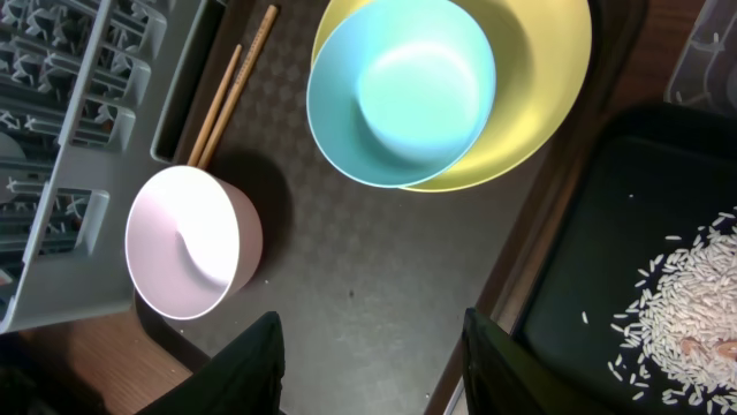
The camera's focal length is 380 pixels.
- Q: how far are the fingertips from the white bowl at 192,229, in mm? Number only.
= 293
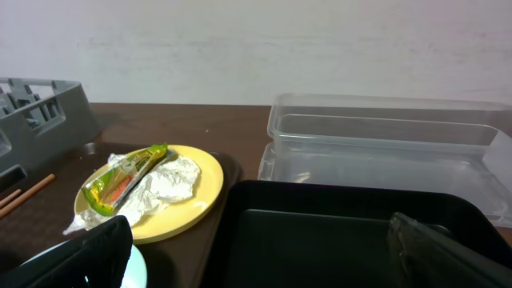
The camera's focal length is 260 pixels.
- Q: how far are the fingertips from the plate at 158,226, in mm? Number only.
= 240
